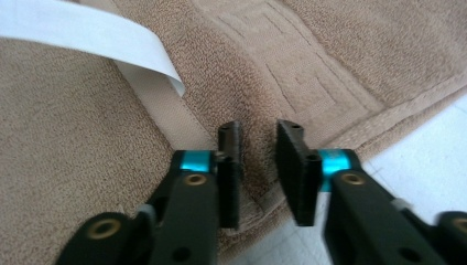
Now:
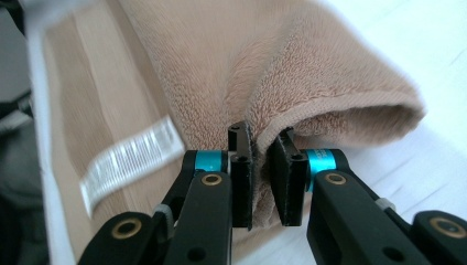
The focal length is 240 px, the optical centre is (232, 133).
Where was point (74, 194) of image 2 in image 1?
out of view
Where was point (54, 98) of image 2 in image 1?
out of view
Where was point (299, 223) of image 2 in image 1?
on the gripper
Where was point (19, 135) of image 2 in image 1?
out of view
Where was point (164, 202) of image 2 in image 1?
on the gripper
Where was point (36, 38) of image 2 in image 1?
out of view
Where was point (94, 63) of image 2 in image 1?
out of view
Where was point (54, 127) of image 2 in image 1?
out of view
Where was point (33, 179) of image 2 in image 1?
out of view
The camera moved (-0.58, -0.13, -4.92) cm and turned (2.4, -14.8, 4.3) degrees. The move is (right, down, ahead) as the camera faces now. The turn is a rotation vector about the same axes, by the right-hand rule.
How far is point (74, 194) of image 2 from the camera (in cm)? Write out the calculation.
In image 1: out of view, so can't triangulate
Estimated depth ≈ 19.4 cm
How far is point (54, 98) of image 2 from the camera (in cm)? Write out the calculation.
In image 1: out of view, so can't triangulate
Estimated depth ≈ 25.3 cm
